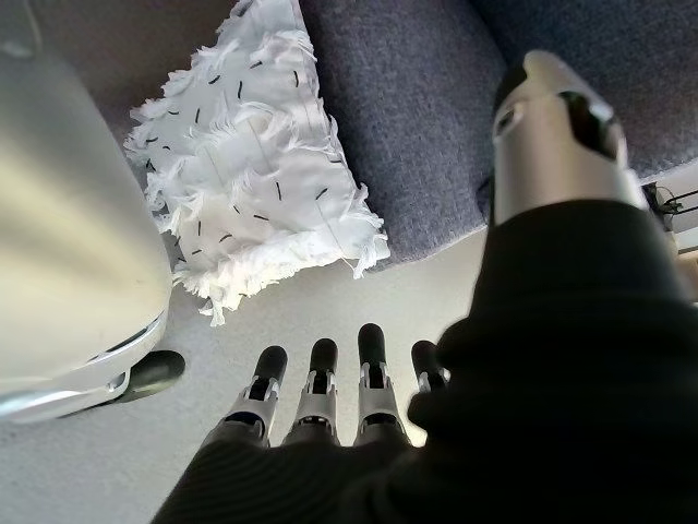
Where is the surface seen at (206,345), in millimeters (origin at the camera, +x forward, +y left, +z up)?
(659, 271, -155)

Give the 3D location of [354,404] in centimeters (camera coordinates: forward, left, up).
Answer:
(81.6, -2.3, -33.6)

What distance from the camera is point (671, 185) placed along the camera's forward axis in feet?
5.251

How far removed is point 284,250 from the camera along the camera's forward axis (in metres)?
0.503

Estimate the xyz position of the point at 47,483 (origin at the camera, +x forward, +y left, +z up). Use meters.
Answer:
(0.495, 0.443, -0.323)

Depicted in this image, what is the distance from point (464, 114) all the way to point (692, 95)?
15.88 inches

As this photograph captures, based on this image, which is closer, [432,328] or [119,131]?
[119,131]

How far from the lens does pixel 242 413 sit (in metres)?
0.111

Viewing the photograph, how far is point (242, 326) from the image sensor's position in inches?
27.75

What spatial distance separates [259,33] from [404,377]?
830 mm

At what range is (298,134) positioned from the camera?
470 millimetres

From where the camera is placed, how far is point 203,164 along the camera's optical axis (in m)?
0.501

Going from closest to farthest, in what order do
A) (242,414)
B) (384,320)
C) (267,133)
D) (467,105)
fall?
(242,414)
(267,133)
(467,105)
(384,320)

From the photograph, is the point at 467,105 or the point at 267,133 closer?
the point at 267,133

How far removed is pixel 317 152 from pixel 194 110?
19.4 centimetres

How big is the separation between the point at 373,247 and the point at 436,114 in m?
0.272

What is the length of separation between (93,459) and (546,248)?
0.714 meters

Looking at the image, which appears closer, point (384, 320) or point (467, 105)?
point (467, 105)

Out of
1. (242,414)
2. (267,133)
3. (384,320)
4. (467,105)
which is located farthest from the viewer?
(384,320)

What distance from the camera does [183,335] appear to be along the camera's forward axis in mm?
641

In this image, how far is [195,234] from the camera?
56.5 centimetres

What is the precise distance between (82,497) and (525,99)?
28.95 inches

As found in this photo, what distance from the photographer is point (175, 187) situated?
545 mm
